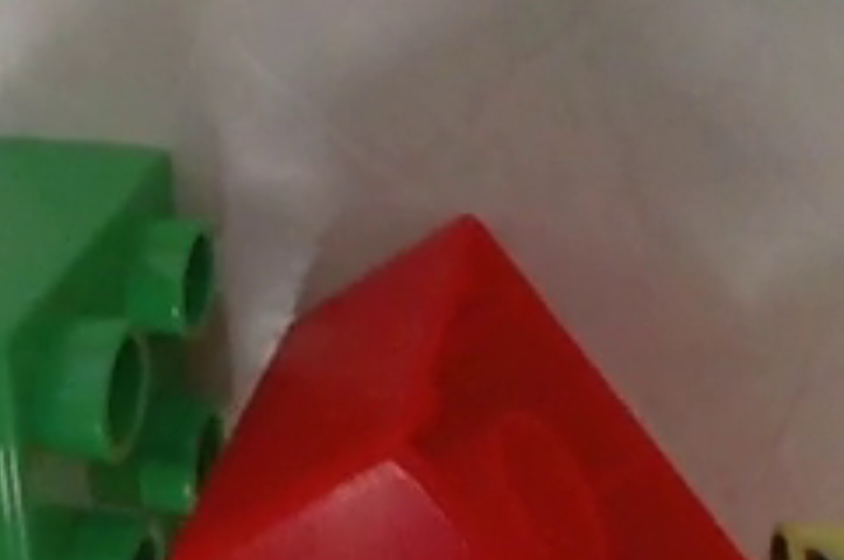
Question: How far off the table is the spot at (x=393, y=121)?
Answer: 0.000 meters

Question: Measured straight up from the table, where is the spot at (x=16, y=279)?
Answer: 0.023 meters

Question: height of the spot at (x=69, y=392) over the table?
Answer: 0.027 meters

